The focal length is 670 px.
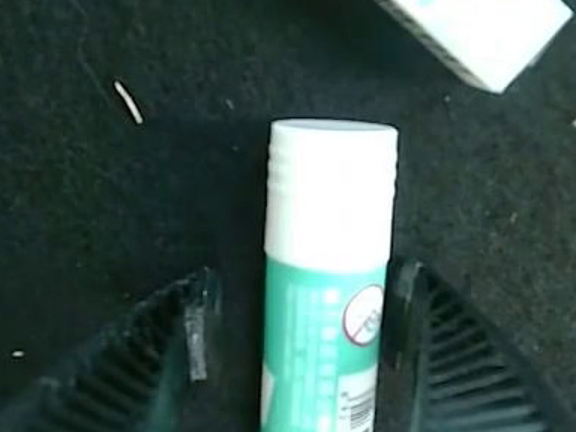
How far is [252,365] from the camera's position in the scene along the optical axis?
0.155 meters

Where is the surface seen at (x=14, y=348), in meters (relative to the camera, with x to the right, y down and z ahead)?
(-0.059, 0.029, 0.147)

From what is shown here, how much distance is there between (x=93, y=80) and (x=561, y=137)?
0.330 feet

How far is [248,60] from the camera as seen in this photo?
137mm

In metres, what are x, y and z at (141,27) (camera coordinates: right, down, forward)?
(-0.029, -0.037, 0.133)

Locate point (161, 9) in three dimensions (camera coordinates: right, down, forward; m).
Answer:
(-0.025, -0.041, 0.132)

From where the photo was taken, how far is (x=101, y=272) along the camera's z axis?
0.145 metres

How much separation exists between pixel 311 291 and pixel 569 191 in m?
0.066

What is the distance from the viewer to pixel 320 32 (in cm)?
13.7

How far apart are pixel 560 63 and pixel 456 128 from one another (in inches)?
1.01

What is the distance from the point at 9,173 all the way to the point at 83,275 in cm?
2.6

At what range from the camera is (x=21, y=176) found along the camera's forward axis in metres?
0.137

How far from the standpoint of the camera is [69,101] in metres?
0.135

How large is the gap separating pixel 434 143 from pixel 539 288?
0.141ft

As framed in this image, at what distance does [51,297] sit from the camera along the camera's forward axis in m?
0.145

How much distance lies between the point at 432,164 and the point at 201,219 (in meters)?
0.051

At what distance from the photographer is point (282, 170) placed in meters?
0.125

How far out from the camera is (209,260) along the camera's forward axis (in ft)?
0.482
